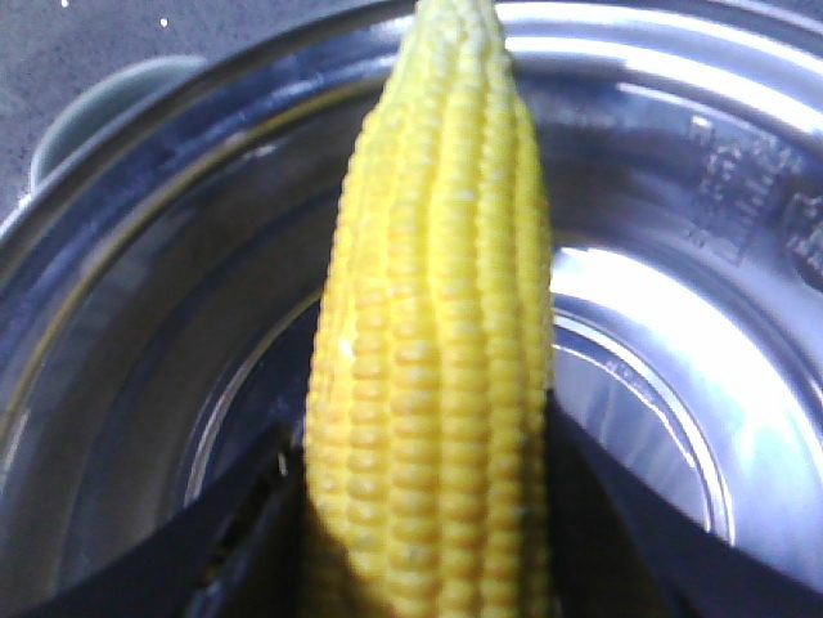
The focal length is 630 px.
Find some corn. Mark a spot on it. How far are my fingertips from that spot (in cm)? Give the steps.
Where the fingertips would meet: at (423, 468), depth ~ 11.7 cm
Corn: at (430, 380), depth ~ 10.0 cm
Ahead = object depth - fingertip depth = 10.0 - 11.7 = -1.7 cm
Right of the fingertips ~ 0.1 cm
Down from the fingertips ~ -1.8 cm
Distance = sqrt(ahead**2 + right**2 + down**2) = sqrt((-1.7)**2 + 0.1**2 + (-1.8)**2) = 2.5 cm
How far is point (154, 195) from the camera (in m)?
0.17
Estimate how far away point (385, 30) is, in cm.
17.5
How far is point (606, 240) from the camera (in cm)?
20.7
